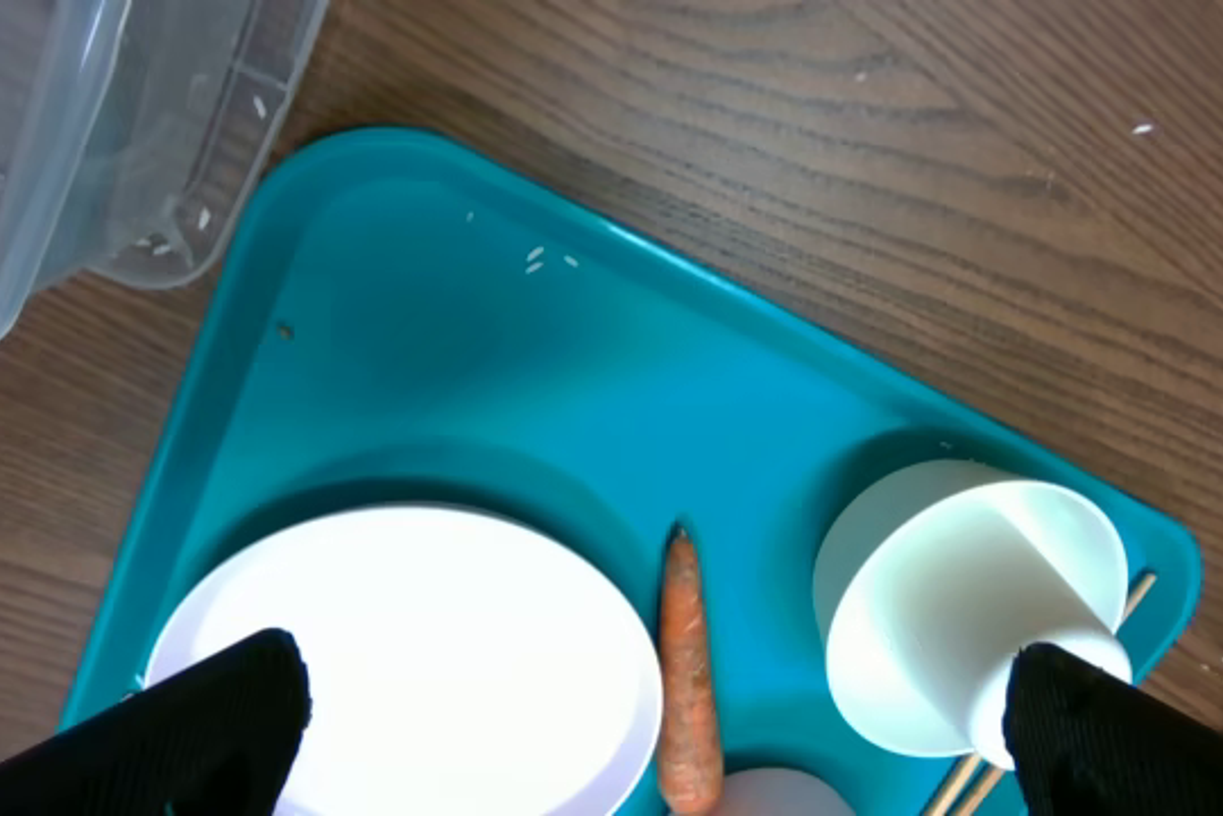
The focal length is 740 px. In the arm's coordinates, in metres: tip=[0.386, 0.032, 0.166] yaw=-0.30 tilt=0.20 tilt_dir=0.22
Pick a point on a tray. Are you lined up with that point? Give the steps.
Tray: at (583, 393)
Going straight down, the gripper lands at: (569, 336)
Error right in the picture ~ 0.003 m
Error up in the picture ~ -0.021 m
Picture right, in the arm's axes = (cos(yaw), sin(yaw)) = (cos(-0.30), sin(-0.30)) = (0.955, -0.296)
Picture up, in the arm's axes = (-sin(yaw), cos(yaw)) = (0.296, 0.955)
Move = error right * picture right + error up * picture up = 0.003 * (0.955, -0.296) + (-0.021) * (0.296, 0.955) = (-0.003, -0.021) m
New position = tip + move = (0.386, 0.032) + (-0.003, -0.021) = (0.383, 0.011) m
Length of the move = sqrt((-0.003)**2 + (-0.021)**2) = 0.021 m
Lined up (within 0.02 m)? 0.021 >= 0.02, so no
